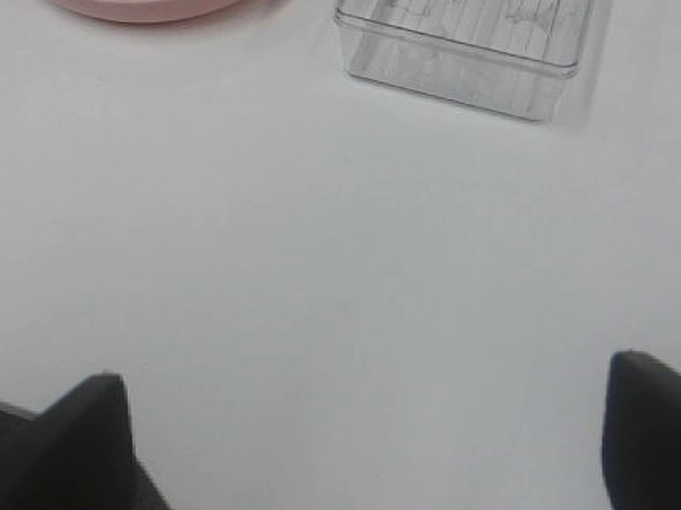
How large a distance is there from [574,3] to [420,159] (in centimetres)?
15.8

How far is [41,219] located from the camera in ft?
1.332

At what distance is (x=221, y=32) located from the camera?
47.2cm

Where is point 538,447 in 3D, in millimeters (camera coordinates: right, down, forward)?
(86, 84, 348)

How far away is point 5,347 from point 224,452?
11.6 centimetres

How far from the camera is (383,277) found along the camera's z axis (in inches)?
15.33

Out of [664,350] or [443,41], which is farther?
[443,41]

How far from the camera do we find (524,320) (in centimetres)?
37.8

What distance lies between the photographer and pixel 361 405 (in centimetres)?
35.8

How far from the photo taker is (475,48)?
16.01 inches

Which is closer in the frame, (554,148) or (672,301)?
(672,301)

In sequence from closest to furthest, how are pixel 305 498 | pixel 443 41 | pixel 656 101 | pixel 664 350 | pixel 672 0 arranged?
pixel 305 498, pixel 664 350, pixel 443 41, pixel 656 101, pixel 672 0

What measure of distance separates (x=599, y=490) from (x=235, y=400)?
0.530 feet

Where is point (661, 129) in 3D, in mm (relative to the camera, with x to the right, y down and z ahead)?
(179, -70, 436)

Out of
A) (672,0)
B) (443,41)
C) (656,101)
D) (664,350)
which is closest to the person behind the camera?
(664,350)

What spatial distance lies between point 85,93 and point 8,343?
0.153 meters

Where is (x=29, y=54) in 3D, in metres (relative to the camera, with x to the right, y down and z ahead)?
(-0.182, -0.118, 0.462)

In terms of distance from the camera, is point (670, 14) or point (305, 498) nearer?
point (305, 498)

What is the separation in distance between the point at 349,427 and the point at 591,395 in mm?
111

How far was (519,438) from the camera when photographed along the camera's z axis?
0.350m

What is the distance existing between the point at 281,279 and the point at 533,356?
0.126 metres

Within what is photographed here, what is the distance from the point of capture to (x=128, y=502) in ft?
0.397

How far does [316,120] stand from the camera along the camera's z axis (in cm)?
43.9
